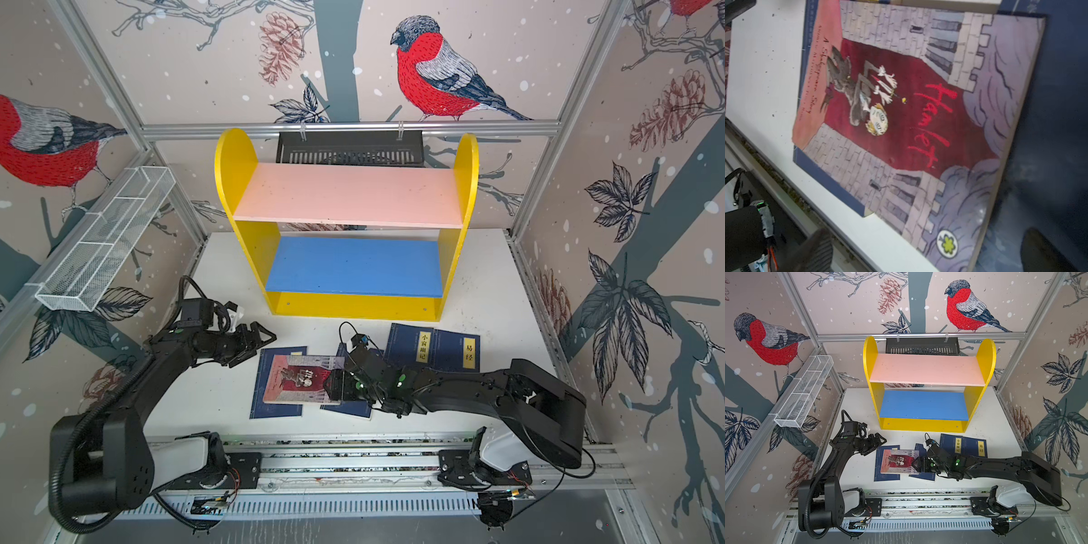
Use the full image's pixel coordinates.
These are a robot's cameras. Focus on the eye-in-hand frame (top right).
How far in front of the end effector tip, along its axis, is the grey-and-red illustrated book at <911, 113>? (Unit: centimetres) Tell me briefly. Close to 7.5 cm.
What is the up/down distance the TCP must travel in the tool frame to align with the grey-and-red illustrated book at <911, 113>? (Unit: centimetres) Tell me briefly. Nudge it 1.1 cm up.
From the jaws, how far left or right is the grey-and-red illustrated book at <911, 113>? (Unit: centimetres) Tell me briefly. Roughly 0.8 cm to the left for the grey-and-red illustrated book at <911, 113>.
